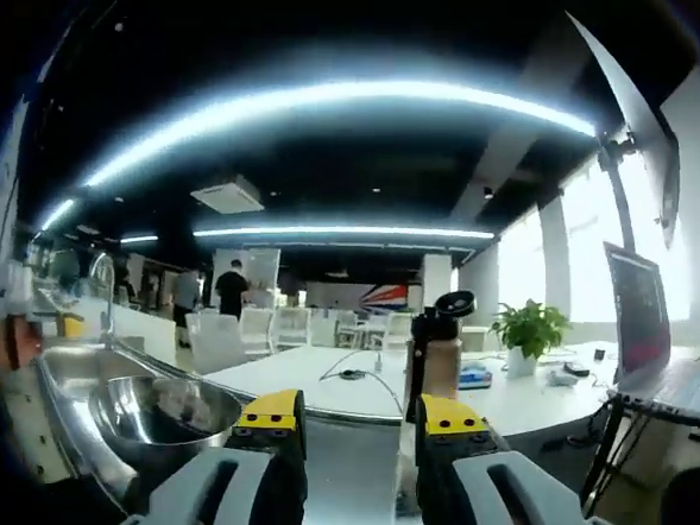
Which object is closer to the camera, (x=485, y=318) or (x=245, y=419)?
(x=245, y=419)

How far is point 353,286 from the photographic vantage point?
5.117m

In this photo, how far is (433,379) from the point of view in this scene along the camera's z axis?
0.921 feet

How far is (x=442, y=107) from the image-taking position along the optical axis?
6.650 feet

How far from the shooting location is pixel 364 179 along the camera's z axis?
347.0 centimetres

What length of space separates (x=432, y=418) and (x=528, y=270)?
14.649ft

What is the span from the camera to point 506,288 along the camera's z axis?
409.6 cm

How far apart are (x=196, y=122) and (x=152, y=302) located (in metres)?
3.872

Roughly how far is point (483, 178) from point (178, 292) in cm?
594.3

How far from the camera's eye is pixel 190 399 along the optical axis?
0.780 feet

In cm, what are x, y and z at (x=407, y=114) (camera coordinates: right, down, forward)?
(55.6, -152.7, 221.6)

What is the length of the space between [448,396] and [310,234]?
15.764 ft

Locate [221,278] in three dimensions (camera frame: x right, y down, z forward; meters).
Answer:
(-2.120, 0.243, 3.769)

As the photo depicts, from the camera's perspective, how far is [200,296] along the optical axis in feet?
14.877

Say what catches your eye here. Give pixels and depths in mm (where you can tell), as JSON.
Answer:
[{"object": "sink", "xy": [61, 366]}, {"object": "plant", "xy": [528, 330], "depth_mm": 782}, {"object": "drink bottle", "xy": [436, 360], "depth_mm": 286}]

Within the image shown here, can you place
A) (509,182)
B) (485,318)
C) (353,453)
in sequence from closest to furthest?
(353,453), (509,182), (485,318)

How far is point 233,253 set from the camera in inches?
190.18

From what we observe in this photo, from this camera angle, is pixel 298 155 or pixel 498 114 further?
pixel 298 155
